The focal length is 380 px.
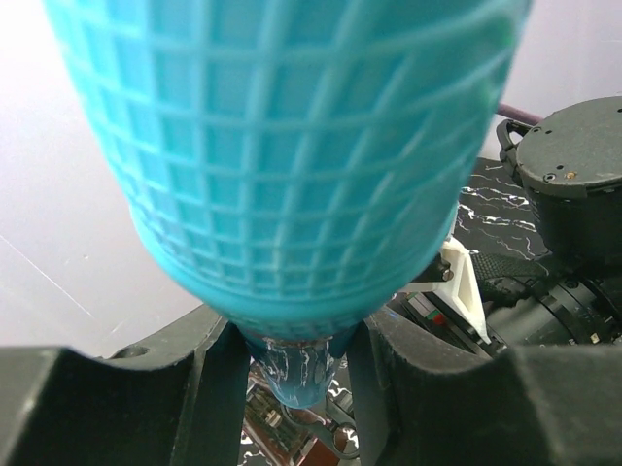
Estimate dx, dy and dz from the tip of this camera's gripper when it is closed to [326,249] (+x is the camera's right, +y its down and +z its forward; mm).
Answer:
(5, -16, -93)

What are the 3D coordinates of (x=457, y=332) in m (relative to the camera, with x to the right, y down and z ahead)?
(0.077, 0.048, 0.189)

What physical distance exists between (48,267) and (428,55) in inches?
20.44

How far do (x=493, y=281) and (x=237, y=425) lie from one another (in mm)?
152

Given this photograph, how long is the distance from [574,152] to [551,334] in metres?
0.09

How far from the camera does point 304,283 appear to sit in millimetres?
62

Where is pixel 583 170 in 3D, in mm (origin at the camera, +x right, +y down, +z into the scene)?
(113, -27, 152)

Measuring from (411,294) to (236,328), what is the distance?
14.2 cm

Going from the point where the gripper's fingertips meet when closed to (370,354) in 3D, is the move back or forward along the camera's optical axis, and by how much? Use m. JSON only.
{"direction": "back", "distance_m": 0.066}

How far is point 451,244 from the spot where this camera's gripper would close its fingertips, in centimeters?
6.9

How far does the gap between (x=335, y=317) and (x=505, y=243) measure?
67.4cm

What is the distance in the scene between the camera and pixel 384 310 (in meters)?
0.10

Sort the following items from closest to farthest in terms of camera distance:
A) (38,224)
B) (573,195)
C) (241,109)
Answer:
1. (241,109)
2. (573,195)
3. (38,224)

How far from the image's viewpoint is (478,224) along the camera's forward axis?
70.4cm

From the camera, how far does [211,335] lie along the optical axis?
0.276 feet

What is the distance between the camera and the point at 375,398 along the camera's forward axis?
0.08m

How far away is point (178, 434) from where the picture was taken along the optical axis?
0.06 metres

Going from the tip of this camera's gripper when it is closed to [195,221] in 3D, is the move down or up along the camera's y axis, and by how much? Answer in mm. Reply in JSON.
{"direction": "up", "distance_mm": 20}

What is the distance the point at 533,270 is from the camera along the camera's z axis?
0.20 metres

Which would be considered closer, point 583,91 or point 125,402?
point 125,402

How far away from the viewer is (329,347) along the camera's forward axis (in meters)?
0.11

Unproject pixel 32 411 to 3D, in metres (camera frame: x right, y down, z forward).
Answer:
(-0.022, 0.014, 0.031)

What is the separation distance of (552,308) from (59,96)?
19.05 inches

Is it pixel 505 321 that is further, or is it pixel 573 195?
pixel 505 321

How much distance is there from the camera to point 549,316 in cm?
18.9

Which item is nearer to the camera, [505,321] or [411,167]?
[411,167]

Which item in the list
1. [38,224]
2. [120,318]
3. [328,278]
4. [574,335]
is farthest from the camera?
[120,318]
